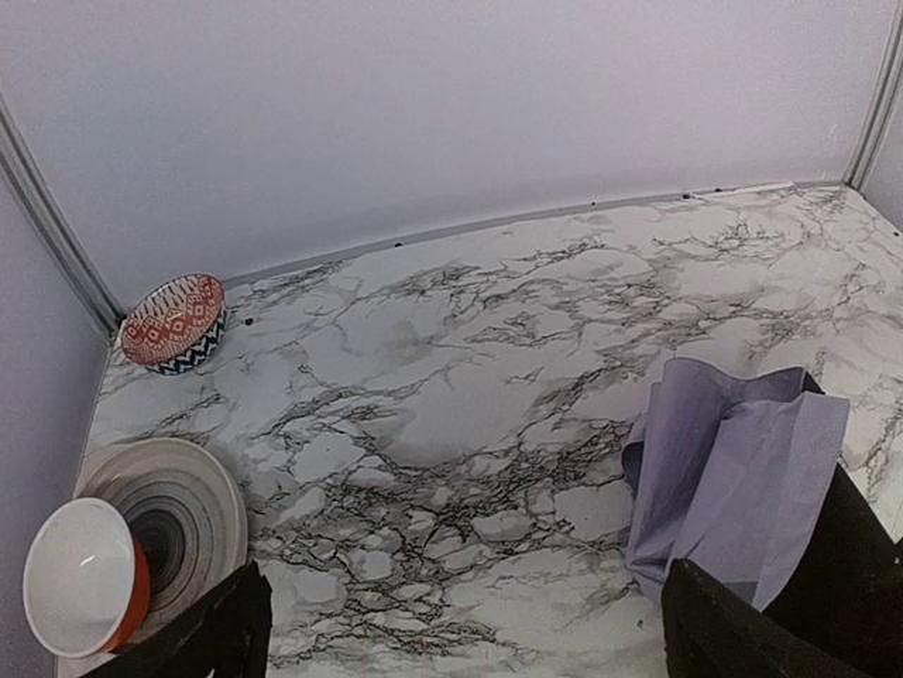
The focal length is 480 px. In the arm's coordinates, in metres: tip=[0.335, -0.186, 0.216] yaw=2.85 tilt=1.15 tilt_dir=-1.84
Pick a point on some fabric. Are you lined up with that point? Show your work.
Fabric: pixel (700, 452)
Going straight down, the gripper lands at: (484, 659)
Error right in the picture ≈ 0.149 m
Error up in the picture ≈ 0.115 m
Picture right, in the arm's axes = (cos(yaw), sin(yaw)) = (cos(2.85), sin(2.85)) = (-0.958, 0.287)
Picture up, in the arm's axes = (-sin(yaw), cos(yaw)) = (-0.287, -0.958)
Move = error right × picture right + error up × picture up = 0.149 × (-0.958, 0.287) + 0.115 × (-0.287, -0.958) = (-0.176, -0.067) m
Goal = tip + move = (0.335, -0.186) + (-0.176, -0.067) = (0.159, -0.253) m
Length of the move = √((-0.176)² + (-0.067)²) = 0.188 m
Lined up (within 0.02 m)? 0.188 ≥ 0.02, so no
